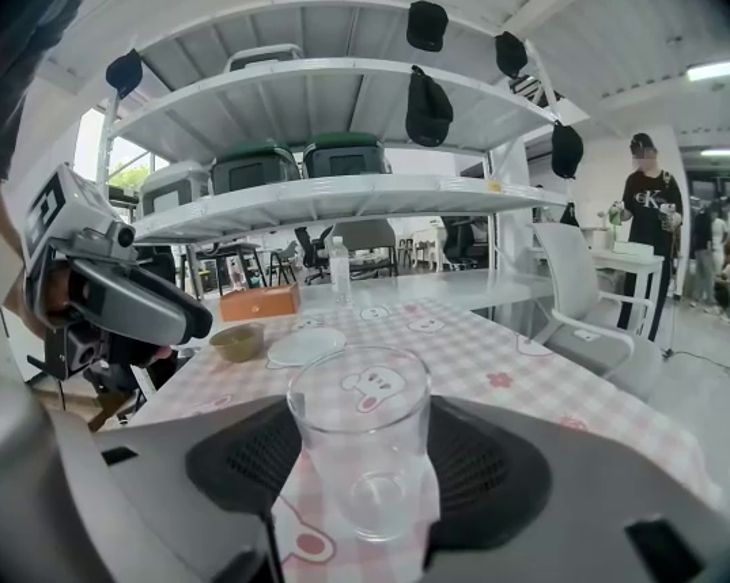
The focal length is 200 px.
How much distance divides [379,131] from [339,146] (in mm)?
476

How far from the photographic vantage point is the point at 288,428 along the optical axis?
8.0cm

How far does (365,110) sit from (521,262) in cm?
131.5

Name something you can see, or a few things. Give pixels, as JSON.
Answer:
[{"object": "glass", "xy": [360, 430]}]

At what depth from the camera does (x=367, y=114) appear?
0.765m

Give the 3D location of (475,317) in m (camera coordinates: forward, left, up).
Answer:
(0.434, -0.252, -0.058)

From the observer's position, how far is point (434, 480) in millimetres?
125

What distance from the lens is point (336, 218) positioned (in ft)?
3.597

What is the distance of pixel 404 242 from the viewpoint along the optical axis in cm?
416.8

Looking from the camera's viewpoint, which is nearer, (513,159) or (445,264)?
(513,159)

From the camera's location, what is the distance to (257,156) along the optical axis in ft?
1.860

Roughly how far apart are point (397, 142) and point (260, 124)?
756mm

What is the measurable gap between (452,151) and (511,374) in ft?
4.794

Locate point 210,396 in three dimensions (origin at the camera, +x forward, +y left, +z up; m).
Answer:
(0.247, 0.237, -0.158)

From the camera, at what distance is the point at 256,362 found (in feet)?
1.145

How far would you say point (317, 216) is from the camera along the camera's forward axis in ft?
3.386

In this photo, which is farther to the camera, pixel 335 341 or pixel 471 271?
pixel 471 271

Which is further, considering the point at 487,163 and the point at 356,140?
the point at 487,163
